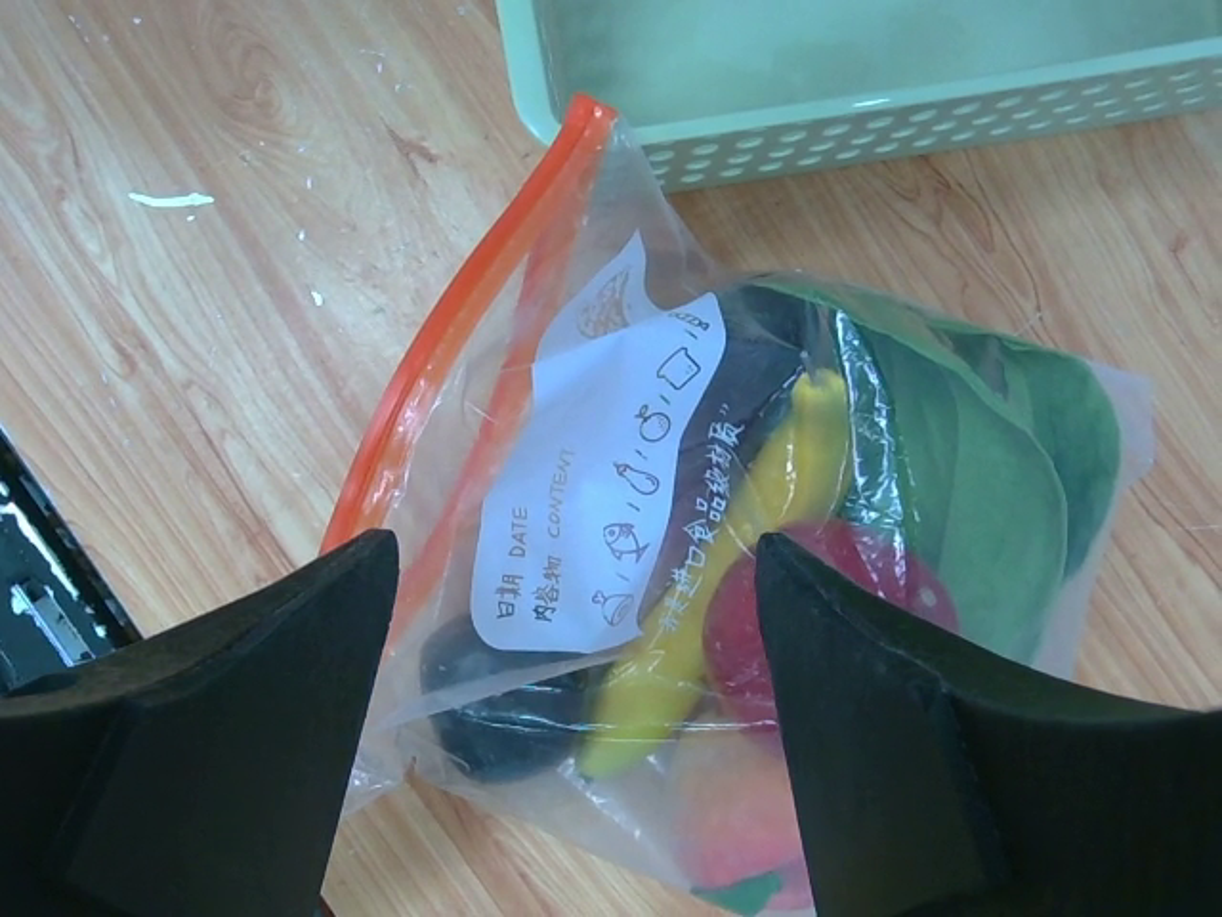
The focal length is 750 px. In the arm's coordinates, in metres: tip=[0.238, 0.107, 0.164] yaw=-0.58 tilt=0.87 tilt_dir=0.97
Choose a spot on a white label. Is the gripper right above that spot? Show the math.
White label: pixel (575, 516)
Going straight down, the gripper lands at: (576, 528)
Offset right in the image ≈ 0.000 m
Offset up in the image ≈ 0.004 m
Image right, in the arm's axes = (cos(yaw), sin(yaw)) = (cos(-0.58), sin(-0.58)) = (0.836, -0.548)
Image up, in the arm's axes = (-sin(yaw), cos(yaw)) = (0.548, 0.836)
Move = offset right × image right + offset up × image up = 0.000 × (0.836, -0.548) + 0.004 × (0.548, 0.836) = (0.002, 0.003) m
Target = tip + move = (0.238, 0.107) + (0.002, 0.003) = (0.240, 0.110) m
Distance to move = √(0.002² + 0.003²) = 0.004 m
Lined up (within 0.02 m)? 0.004 < 0.02, so yes
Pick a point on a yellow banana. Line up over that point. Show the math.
Yellow banana: pixel (799, 476)
Going straight down, the gripper lands at: (576, 528)
Offset right in the image ≈ 0.064 m
Offset up in the image ≈ 0.013 m
Image right, in the arm's axes = (cos(yaw), sin(yaw)) = (cos(-0.58), sin(-0.58)) = (0.836, -0.548)
Image up, in the arm's axes = (-sin(yaw), cos(yaw)) = (0.548, 0.836)
Move = offset right × image right + offset up × image up = 0.064 × (0.836, -0.548) + 0.013 × (0.548, 0.836) = (0.061, -0.024) m
Target = tip + move = (0.238, 0.107) + (0.061, -0.024) = (0.299, 0.083) m
Distance to move = √(0.061² + (-0.024)²) = 0.066 m
Lined up before moving (within 0.02 m)? 0.066 ≥ 0.02, so no
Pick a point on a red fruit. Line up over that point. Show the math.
Red fruit: pixel (867, 554)
Going straight down, the gripper lands at: (576, 528)
Offset right in the image ≈ 0.082 m
Offset up in the image ≈ -0.008 m
Image right, in the arm's axes = (cos(yaw), sin(yaw)) = (cos(-0.58), sin(-0.58)) = (0.836, -0.548)
Image up, in the arm's axes = (-sin(yaw), cos(yaw)) = (0.548, 0.836)
Move = offset right × image right + offset up × image up = 0.082 × (0.836, -0.548) + (-0.008) × (0.548, 0.836) = (0.064, -0.052) m
Target = tip + move = (0.238, 0.107) + (0.064, -0.052) = (0.302, 0.055) m
Distance to move = √(0.064² + (-0.052)²) = 0.082 m
Lined up before moving (within 0.02 m)? 0.082 ≥ 0.02, so no
